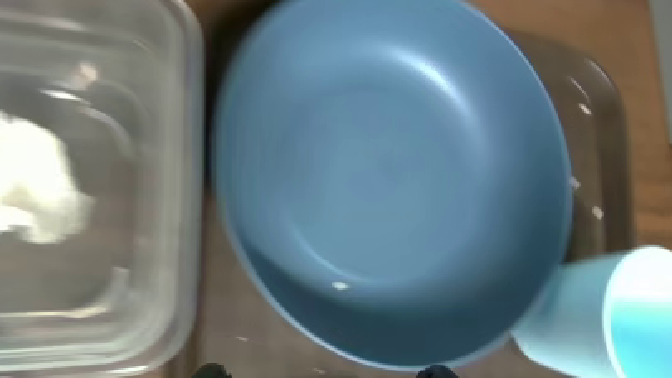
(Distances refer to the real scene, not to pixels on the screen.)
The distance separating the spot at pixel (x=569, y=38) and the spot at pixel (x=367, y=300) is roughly 25.5 cm.
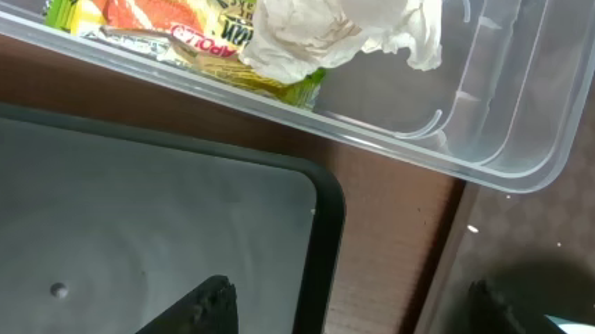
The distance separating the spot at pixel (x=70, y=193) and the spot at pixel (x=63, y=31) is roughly 8.5 cm.
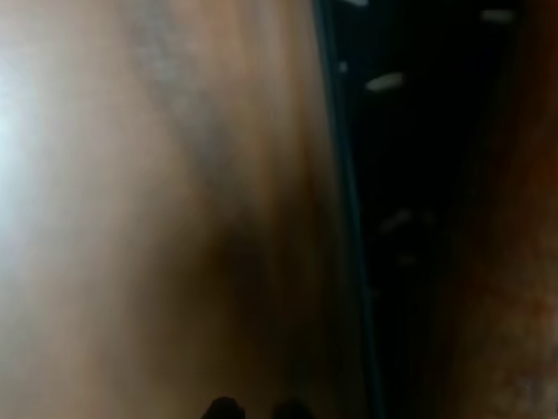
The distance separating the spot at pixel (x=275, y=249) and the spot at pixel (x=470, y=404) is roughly 3.8 cm.
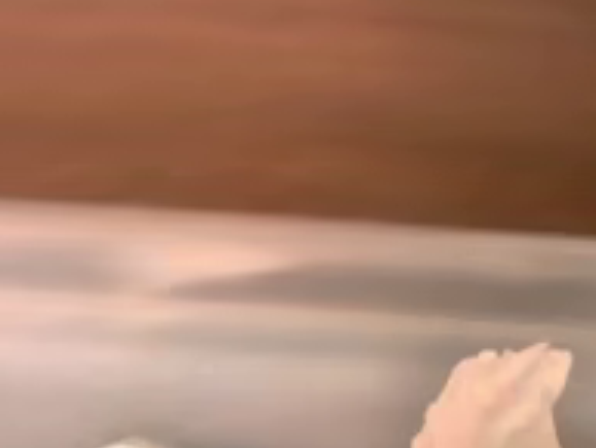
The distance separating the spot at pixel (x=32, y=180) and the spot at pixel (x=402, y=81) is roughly 10.1 cm.
